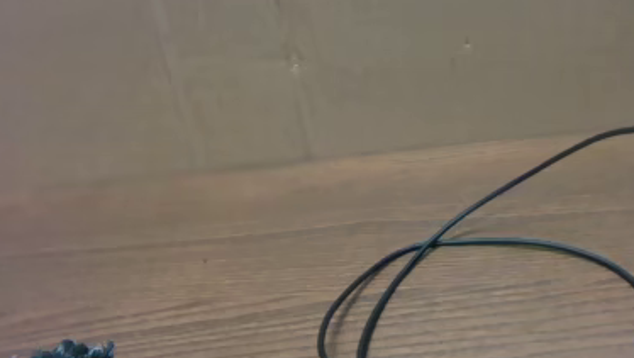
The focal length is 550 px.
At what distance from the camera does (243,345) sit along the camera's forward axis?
1.291 feet

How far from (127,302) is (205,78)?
0.281 meters

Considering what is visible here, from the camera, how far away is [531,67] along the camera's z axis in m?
0.563

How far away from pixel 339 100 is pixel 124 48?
0.834 feet

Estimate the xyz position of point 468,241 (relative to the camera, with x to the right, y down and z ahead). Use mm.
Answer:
(125, 51, 442)

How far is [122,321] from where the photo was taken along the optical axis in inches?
17.80

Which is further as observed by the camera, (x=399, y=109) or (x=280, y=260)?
(x=399, y=109)

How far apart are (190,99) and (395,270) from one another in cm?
35.5

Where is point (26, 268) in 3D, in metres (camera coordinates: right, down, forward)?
(-0.279, 0.087, 0.570)

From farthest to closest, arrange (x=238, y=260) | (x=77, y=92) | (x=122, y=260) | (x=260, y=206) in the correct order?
(x=77, y=92) → (x=260, y=206) → (x=122, y=260) → (x=238, y=260)

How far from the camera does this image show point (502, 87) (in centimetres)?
57.9

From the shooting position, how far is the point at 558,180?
0.498 metres

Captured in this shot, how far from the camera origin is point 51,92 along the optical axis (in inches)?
27.62

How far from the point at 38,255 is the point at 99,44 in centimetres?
24.4

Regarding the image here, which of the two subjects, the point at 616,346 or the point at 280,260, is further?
the point at 280,260

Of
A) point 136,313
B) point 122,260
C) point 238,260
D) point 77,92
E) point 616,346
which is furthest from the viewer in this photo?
point 77,92

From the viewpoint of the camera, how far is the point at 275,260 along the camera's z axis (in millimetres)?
484

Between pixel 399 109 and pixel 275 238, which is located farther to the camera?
pixel 399 109

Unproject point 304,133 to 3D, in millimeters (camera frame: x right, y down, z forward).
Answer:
(-13, -54, 654)

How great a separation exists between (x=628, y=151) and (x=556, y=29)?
0.145 metres

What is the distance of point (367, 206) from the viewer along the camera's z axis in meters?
0.534

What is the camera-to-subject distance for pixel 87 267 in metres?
0.547

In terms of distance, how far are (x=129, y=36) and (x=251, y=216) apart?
0.260 meters
